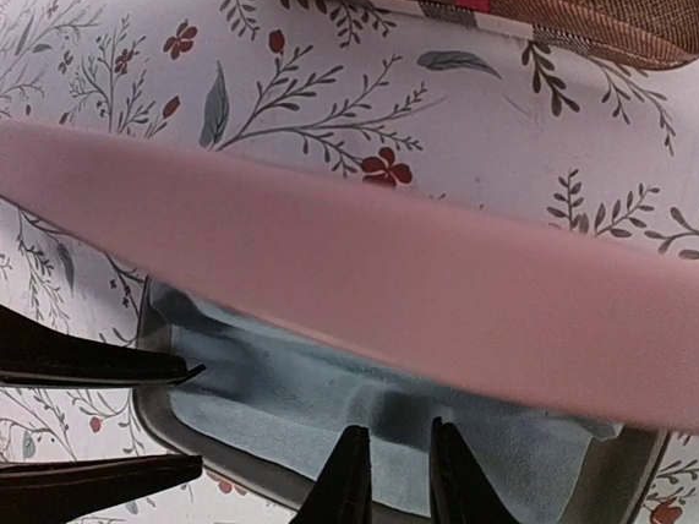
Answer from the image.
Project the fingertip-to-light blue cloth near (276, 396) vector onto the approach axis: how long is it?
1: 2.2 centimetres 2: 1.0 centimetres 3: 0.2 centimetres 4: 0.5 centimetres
1
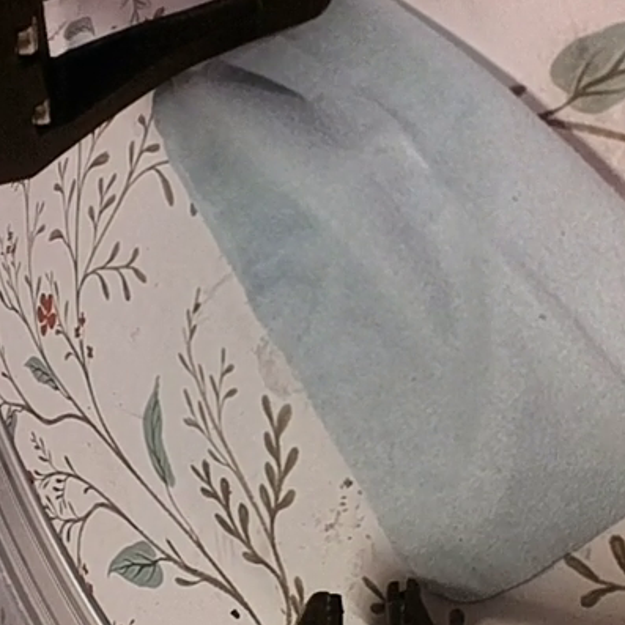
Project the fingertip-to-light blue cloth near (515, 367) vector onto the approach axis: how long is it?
1.2 centimetres
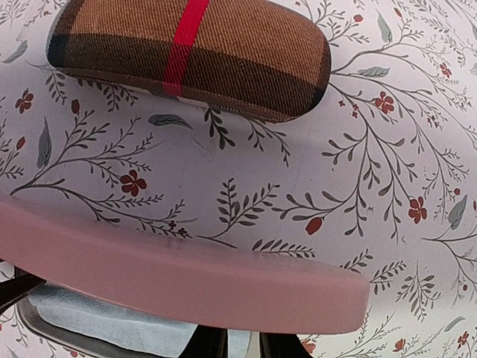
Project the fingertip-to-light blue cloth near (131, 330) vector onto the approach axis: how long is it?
0.7 centimetres
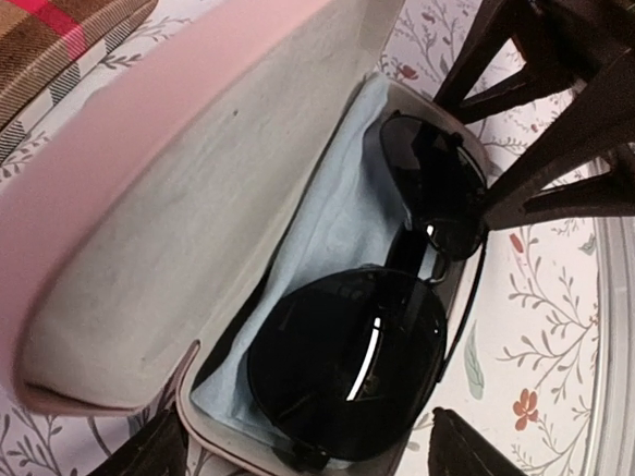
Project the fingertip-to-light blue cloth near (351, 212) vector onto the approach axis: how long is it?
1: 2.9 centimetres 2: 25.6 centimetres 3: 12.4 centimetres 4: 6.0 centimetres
4
